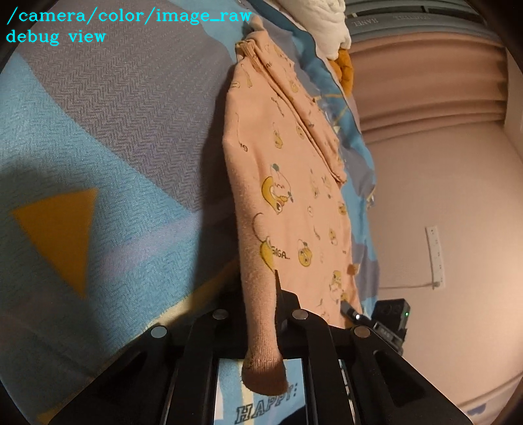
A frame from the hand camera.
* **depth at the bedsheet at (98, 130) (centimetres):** 5.3
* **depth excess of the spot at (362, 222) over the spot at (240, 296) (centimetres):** 51.2
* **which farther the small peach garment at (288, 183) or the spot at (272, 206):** small peach garment at (288, 183)
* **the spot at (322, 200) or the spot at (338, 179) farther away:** spot at (338, 179)
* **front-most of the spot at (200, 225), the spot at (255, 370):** spot at (255, 370)
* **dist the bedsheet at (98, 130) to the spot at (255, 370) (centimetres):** 10.9
